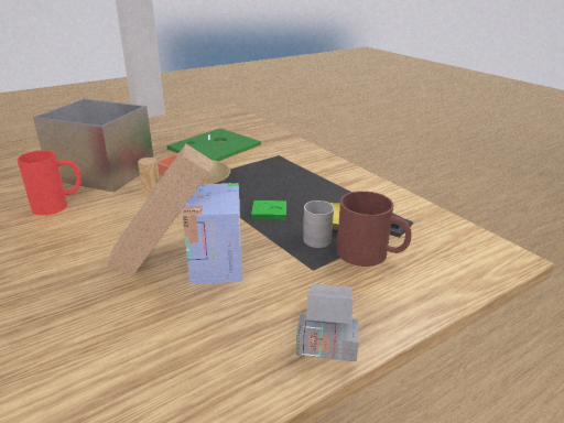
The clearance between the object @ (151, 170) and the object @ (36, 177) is 11 centimetres.
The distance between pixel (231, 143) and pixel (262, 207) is 37 centimetres.
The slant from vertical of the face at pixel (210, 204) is 90°.
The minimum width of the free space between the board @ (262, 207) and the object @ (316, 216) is 7 centimetres.
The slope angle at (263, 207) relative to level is 1°.
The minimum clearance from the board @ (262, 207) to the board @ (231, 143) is 24 centimetres.
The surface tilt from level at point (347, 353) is 90°.
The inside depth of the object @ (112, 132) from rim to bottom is 14 centimetres.
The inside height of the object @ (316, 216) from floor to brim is 6 centimetres.
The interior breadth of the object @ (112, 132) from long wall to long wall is 14 centimetres.
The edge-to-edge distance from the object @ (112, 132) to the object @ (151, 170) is 6 centimetres.
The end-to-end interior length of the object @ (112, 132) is 16 centimetres.
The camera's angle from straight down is 61°.
